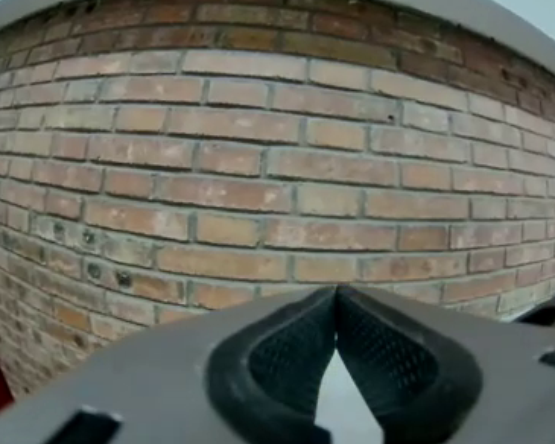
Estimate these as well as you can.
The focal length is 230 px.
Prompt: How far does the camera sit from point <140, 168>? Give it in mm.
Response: 391

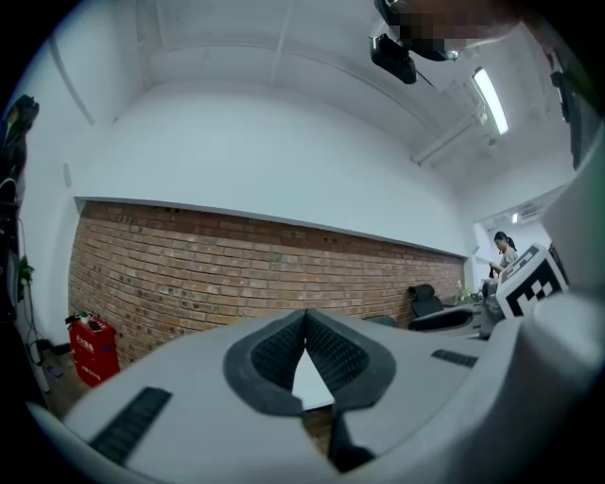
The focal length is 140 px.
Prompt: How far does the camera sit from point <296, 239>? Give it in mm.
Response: 971

